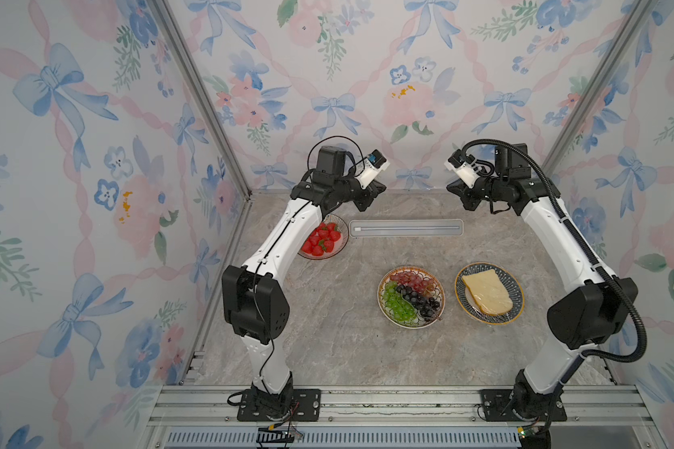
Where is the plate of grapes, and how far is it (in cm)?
(408, 297), 89.6 cm
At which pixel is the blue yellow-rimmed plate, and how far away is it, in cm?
(487, 291), 91.7 cm
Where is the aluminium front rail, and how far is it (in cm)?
(406, 419), 74.8 cm
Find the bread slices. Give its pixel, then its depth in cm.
(492, 296), 90.3 cm
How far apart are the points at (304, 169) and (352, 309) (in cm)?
58.6
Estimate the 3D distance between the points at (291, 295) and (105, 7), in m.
0.804
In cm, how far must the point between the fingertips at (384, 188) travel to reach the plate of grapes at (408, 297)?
33.3
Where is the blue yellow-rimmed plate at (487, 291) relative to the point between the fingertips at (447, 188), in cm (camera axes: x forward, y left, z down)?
8.4, -14.3, 30.6
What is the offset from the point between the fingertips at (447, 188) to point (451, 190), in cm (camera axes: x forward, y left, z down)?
-1.3, -0.8, 0.7
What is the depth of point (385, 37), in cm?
84.2
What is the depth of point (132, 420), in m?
0.689
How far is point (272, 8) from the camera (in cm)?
77.6
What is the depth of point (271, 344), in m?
0.541
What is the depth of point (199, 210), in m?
0.965
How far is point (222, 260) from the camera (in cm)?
108.4
